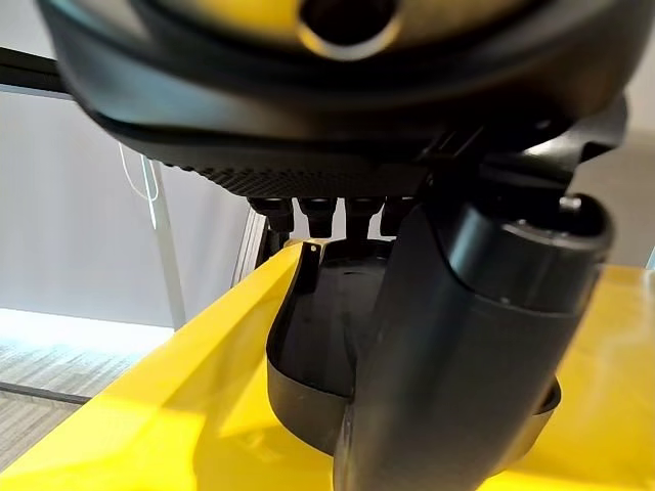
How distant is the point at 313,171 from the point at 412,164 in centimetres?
2.2

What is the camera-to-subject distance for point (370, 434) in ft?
0.251

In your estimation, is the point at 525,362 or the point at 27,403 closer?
the point at 525,362

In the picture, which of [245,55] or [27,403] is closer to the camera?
[245,55]

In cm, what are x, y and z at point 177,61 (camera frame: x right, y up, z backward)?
(-2.5, 3.0, -4.7)

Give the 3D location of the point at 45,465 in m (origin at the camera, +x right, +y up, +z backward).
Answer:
(-0.129, -0.090, -0.132)

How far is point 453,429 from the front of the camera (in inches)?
2.50

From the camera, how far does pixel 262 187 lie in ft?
0.281

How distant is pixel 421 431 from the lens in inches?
2.63

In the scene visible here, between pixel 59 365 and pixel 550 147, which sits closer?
pixel 550 147

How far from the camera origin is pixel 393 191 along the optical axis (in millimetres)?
82

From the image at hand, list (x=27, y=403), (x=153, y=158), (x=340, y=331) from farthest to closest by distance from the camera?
1. (x=27, y=403)
2. (x=340, y=331)
3. (x=153, y=158)

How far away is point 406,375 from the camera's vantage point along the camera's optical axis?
0.064 metres

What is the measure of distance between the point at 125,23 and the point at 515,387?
8.6 cm

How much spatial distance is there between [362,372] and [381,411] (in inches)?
0.40

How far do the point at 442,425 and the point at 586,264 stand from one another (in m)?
0.041

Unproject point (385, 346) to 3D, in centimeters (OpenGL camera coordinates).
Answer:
(1.0, -2.0, -6.9)

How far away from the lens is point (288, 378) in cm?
12.3

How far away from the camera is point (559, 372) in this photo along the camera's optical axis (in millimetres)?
230

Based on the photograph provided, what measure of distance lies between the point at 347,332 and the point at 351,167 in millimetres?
158

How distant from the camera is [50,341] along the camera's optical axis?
3.430 ft

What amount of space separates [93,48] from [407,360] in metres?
0.075

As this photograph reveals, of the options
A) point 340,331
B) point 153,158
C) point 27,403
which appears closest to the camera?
point 153,158
